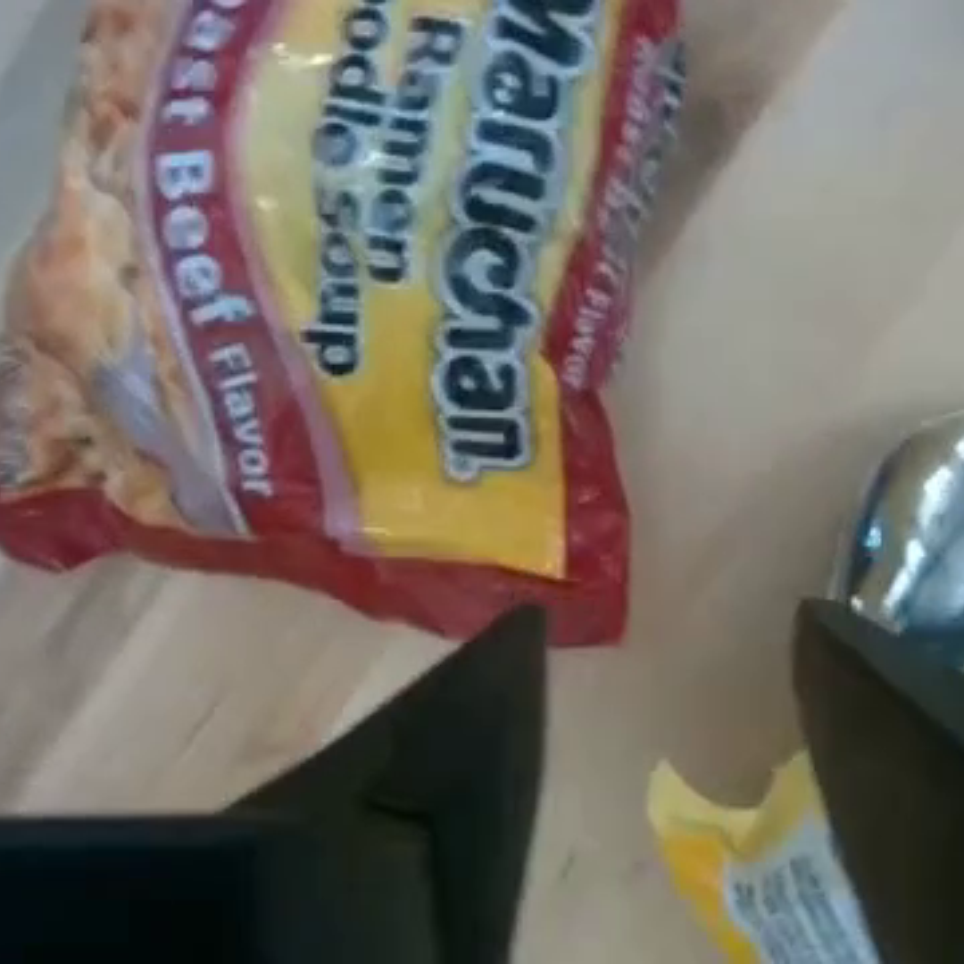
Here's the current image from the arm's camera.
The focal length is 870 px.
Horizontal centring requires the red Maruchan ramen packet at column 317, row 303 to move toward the right.
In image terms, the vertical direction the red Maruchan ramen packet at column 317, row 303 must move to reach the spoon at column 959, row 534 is down.
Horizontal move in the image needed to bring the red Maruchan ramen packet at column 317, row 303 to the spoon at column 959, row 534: right.
